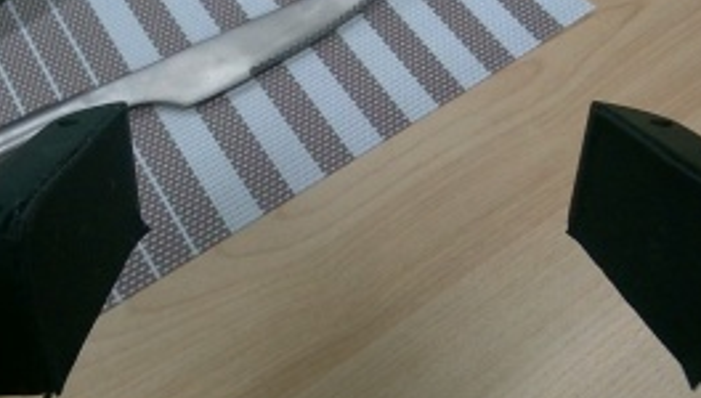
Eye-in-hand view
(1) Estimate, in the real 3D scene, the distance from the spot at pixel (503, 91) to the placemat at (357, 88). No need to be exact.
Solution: about 5 centimeters
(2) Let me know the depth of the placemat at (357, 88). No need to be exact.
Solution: about 19 centimeters
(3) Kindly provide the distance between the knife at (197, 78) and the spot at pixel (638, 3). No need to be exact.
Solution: about 16 centimeters
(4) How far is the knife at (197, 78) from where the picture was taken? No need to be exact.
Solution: about 19 centimeters
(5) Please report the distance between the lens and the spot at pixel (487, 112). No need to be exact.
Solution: about 19 centimeters
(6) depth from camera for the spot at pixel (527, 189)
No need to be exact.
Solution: about 19 centimeters
